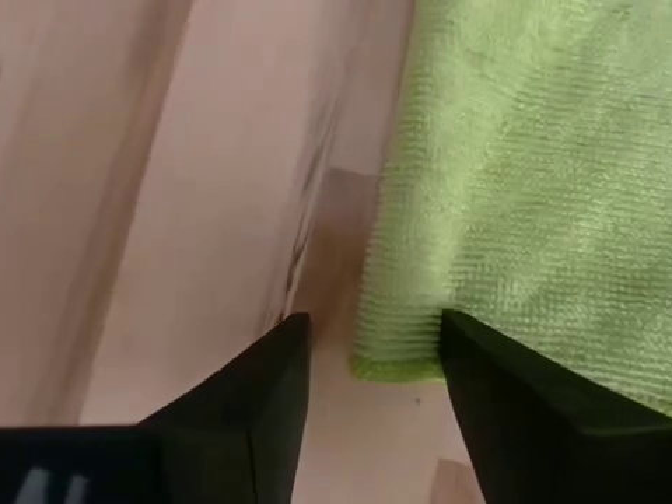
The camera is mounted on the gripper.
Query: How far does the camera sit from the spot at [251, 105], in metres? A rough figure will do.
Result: around 0.11 metres
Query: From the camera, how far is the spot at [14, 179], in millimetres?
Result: around 111 millimetres
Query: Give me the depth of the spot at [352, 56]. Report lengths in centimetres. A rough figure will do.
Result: around 11 centimetres
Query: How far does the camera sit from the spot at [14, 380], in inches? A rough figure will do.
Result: around 4 inches
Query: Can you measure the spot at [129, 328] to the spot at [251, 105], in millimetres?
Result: around 62 millimetres
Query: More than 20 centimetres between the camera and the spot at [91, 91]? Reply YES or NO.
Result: NO
